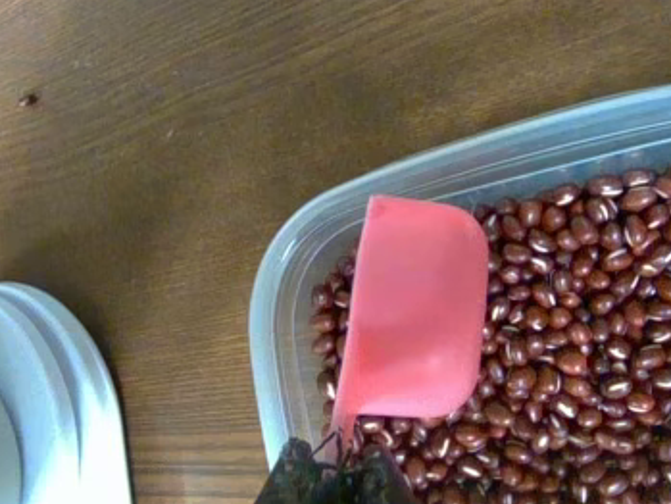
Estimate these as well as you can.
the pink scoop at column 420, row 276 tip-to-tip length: 0.04 m.
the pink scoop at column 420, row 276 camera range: 0.11 m.
